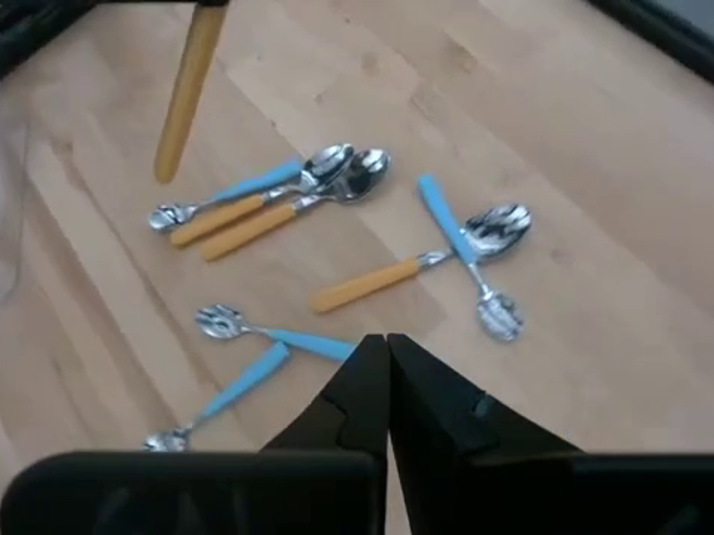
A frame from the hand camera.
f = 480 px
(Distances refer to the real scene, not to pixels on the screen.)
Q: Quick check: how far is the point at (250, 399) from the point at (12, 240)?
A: roughly 32 cm
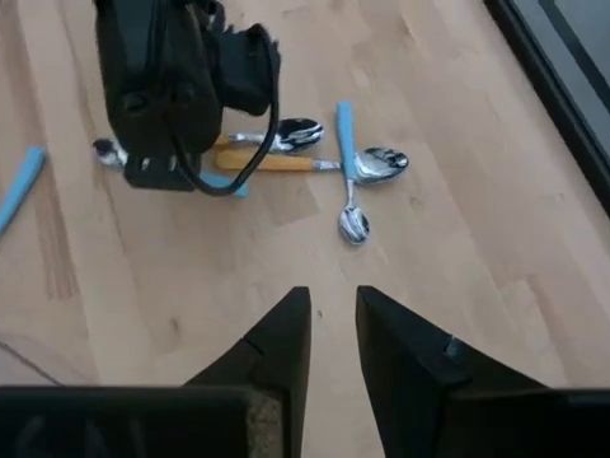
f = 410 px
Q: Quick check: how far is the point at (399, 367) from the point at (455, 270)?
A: roughly 36 cm
